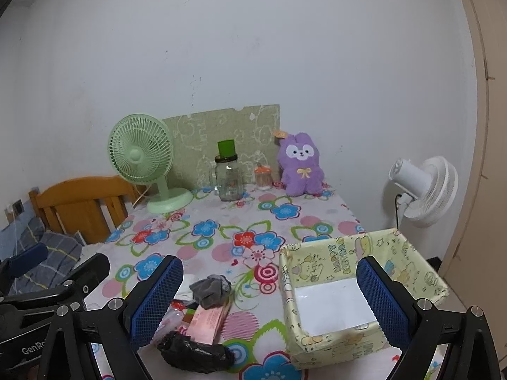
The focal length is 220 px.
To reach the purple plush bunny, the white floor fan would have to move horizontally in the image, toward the left.
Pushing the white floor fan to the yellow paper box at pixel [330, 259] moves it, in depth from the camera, closer
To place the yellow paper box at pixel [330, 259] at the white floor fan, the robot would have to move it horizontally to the right in the image.
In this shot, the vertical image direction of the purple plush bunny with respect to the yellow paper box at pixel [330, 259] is up.
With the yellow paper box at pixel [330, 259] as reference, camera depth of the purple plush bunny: farther.
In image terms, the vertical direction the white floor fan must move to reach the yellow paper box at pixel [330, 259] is down.
